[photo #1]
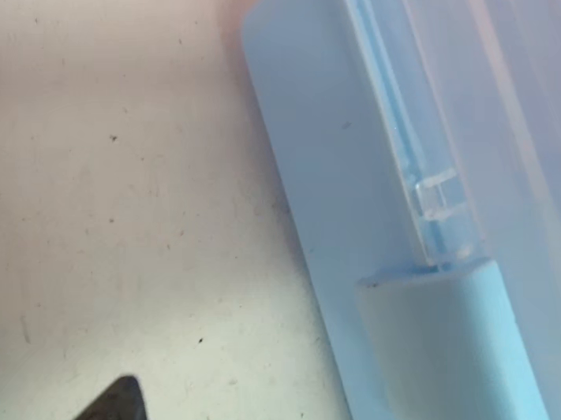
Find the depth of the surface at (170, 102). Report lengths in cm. approx. 20.1 centimetres
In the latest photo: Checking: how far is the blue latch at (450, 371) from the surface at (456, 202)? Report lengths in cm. approx. 4.2 centimetres
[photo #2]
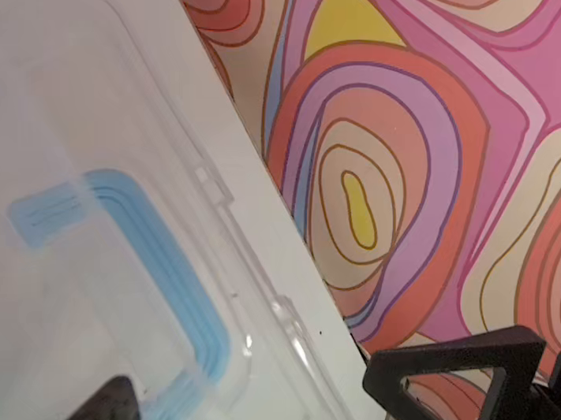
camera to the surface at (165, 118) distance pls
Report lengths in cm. approx. 48.4 centimetres
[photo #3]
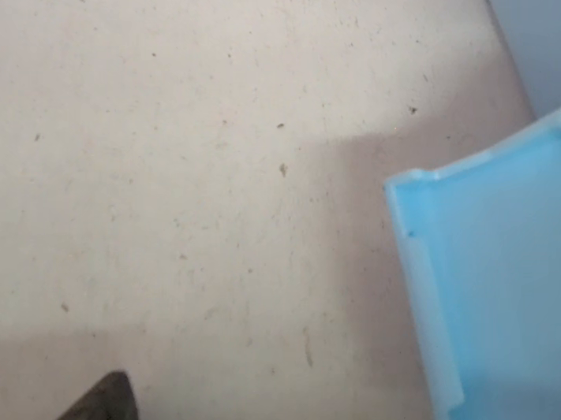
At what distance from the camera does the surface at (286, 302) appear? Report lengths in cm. approx. 11.8 centimetres
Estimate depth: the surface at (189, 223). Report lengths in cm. approx. 12.3 centimetres
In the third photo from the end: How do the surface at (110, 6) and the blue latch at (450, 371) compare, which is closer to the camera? the blue latch at (450, 371)
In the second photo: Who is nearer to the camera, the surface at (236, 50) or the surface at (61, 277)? the surface at (61, 277)
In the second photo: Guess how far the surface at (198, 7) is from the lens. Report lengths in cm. approx. 61.1 centimetres
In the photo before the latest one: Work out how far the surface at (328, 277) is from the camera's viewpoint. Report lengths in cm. approx. 69.6 centimetres
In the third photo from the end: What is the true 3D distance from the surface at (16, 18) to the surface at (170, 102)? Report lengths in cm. approx. 5.3 centimetres
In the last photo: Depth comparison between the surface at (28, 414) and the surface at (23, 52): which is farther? the surface at (23, 52)
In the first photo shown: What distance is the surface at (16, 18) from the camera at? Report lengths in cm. approx. 18.1 centimetres
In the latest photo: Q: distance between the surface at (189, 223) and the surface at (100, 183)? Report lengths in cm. approx. 2.2 centimetres
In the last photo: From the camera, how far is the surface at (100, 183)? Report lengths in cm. approx. 12.7 centimetres
